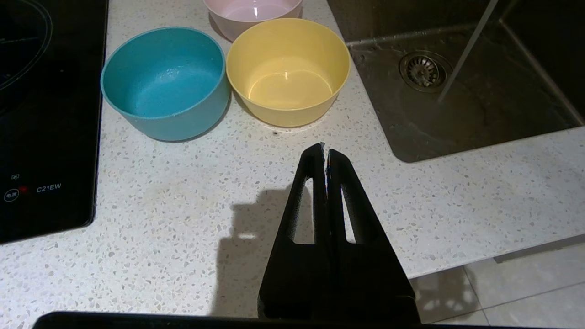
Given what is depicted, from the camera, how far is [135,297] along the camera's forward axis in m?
0.24

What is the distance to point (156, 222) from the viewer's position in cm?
27.1

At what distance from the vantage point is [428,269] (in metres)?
0.25

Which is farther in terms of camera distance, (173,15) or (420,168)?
(173,15)

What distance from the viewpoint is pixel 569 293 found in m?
0.95

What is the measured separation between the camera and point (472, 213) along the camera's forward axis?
0.895ft

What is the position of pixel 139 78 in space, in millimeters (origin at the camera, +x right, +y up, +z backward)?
(-168, 97, -320)

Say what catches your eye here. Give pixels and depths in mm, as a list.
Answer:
- black cooktop [40, 114]: 320 mm

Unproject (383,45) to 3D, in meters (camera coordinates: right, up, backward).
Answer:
(0.115, 0.156, -0.379)

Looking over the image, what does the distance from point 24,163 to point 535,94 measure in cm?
55.7

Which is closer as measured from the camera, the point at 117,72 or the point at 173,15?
the point at 117,72

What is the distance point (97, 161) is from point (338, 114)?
0.25 m

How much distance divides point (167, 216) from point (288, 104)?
165 mm

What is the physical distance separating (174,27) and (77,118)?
14.6 centimetres

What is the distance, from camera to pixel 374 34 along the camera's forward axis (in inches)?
15.21

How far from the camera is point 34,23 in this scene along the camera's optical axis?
382 mm

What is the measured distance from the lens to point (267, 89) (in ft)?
1.08
